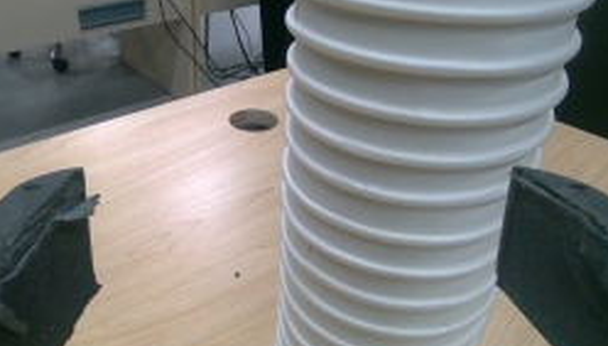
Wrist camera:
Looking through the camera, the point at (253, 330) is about 311 mm away.
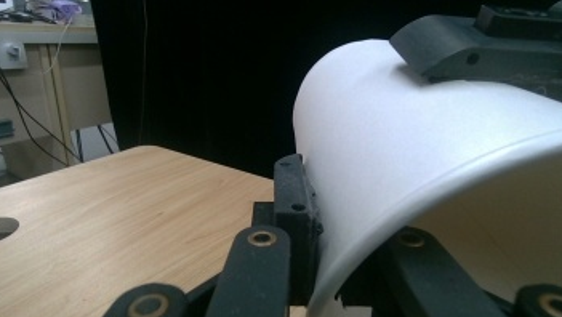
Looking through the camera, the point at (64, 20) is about 1478 mm away.
